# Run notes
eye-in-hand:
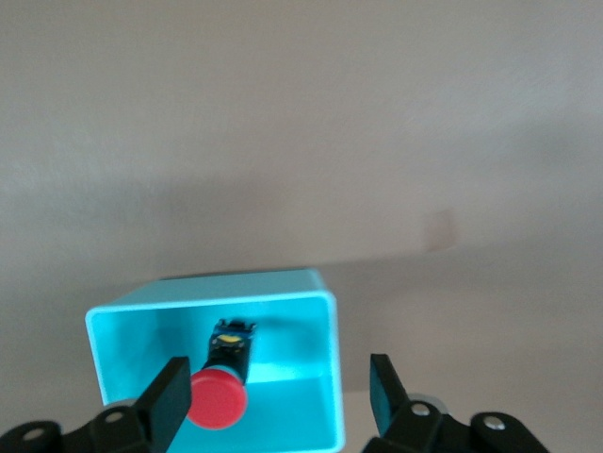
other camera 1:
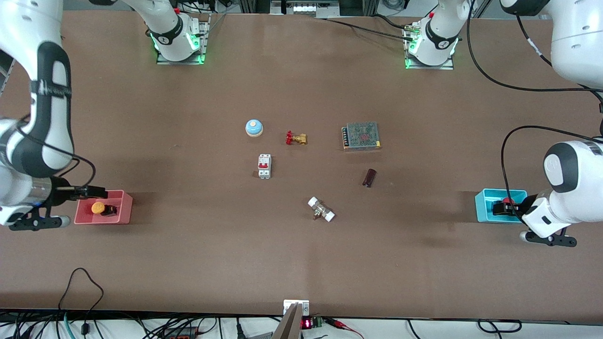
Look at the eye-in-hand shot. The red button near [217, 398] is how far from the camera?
0.215 m
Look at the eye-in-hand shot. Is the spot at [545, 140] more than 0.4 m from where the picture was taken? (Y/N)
N
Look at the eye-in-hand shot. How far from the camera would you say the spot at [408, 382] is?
0.301 m
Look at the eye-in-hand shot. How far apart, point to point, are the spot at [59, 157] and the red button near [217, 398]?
0.207 m
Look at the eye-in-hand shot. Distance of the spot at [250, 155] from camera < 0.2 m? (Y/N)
N
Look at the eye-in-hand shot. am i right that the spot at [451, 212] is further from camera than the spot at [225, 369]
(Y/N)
Y
